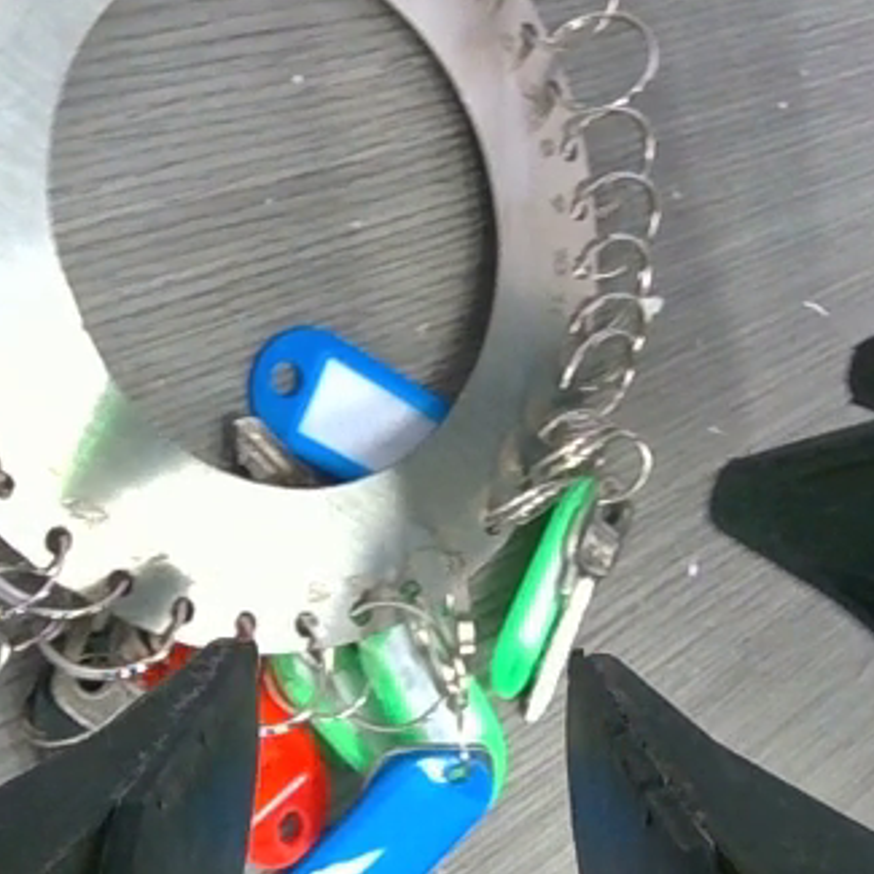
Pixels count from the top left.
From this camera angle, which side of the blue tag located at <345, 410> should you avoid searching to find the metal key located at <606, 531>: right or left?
left
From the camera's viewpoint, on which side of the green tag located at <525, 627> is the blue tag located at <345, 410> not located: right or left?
right
